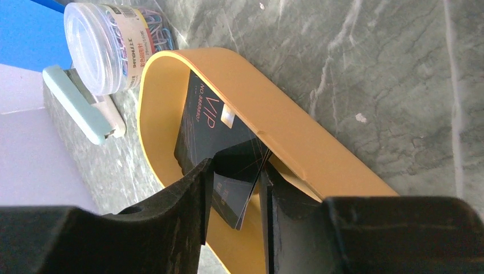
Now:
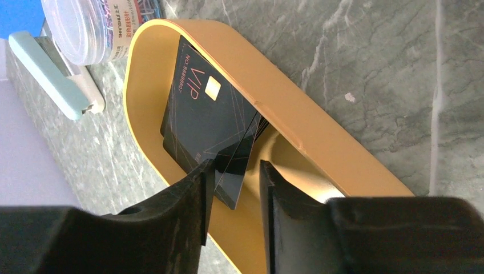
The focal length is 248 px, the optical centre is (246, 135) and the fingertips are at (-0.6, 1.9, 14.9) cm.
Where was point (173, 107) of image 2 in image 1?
[189, 134]
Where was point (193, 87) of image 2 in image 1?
[210, 116]
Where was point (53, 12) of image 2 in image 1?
[77, 49]
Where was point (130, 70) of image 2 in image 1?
[143, 98]
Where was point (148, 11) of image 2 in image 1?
[161, 41]
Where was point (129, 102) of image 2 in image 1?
[142, 127]
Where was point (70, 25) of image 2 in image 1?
[91, 59]
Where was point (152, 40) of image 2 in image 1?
[162, 70]
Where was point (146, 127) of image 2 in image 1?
[159, 150]
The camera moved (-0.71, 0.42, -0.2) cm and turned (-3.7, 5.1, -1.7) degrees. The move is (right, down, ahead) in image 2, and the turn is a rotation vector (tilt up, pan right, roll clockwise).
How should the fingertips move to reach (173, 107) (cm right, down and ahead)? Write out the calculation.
Same point in image 1: (189, 134)
Lens distortion: small
Without the rotation = (189, 134) rotated by (3.7, -5.1, 1.7) degrees = (165, 116)
Disparity in y = 116 - 107 = 9 px, too small to triangulate
Depth by eye ≈ 16.1 cm
Right of the camera = (x - centre x) × depth / focal length = (173 - 246) × 16.1 / 248 = -4.7 cm
Down from the camera = (y - centre y) × depth / focal length = (107 - 135) × 16.1 / 248 = -1.8 cm
Offset = (right, down, depth) - fingertips = (-4.7, -1.8, 16.1) - (-0.6, 1.9, 14.9) = (-4.1, -3.7, 1.2) cm
If I closed now, would that point be between the fingertips? no
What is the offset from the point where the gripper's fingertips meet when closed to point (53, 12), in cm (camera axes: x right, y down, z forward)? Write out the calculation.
Same point in image 1: (77, 49)
Lens distortion: small
Without the rotation = (77, 49) rotated by (3.7, -5.1, 1.7) degrees = (40, 18)
Disparity in x = 40 - 53 = -13 px
Pixels from centre = 40 - 246 = -206 px
Depth = (focal length × move right - pixels from centre × move ahead) / disparity = (248 × (-0.71) - (-206) × (-0.2)) / (-13) = (-176.08 - 41.2) / (-13) = -217.28 / (-13) = 16.7 cm
Right of the camera ≈ -13.2 cm
Down from the camera ≈ -8.4 cm
Offset = (right, down, depth) - fingertips = (-13.2, -8.4, 16.7) - (-0.6, 1.9, 14.9) = (-12.6, -10.3, 1.8) cm
If I closed now, would that point be between the fingertips? no
